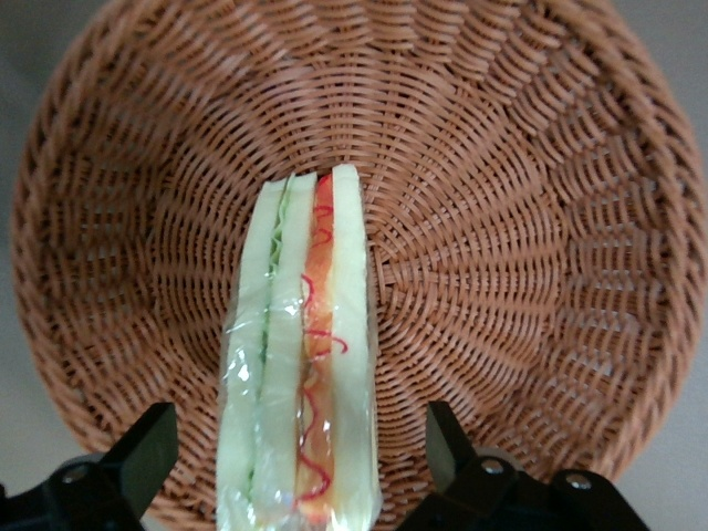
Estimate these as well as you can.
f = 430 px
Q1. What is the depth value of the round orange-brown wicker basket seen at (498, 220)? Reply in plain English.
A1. The camera is separated from the round orange-brown wicker basket seen at (498, 220) by 0.210 meters.

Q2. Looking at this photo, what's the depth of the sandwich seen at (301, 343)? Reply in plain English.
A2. The sandwich seen at (301, 343) appears at a camera distance of 0.150 meters.

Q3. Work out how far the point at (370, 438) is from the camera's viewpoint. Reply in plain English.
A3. Measured from the camera, the point at (370, 438) is 0.139 meters away.

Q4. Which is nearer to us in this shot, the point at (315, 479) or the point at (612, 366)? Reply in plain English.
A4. Comparing the point at (315, 479) and the point at (612, 366), the smaller distance from the camera belongs to the point at (315, 479).

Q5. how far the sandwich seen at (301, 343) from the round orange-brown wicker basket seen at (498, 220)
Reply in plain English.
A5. Measured point to point, the sandwich seen at (301, 343) and the round orange-brown wicker basket seen at (498, 220) are 0.118 meters apart.

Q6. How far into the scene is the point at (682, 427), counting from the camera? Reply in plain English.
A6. Seen from the camera, the point at (682, 427) lies at a depth of 0.244 meters.

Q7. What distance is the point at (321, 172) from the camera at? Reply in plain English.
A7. The photo places the point at (321, 172) at a depth of 0.210 meters.

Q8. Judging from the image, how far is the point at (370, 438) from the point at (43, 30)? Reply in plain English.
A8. From the point at (370, 438) to the point at (43, 30) it is 0.249 meters.

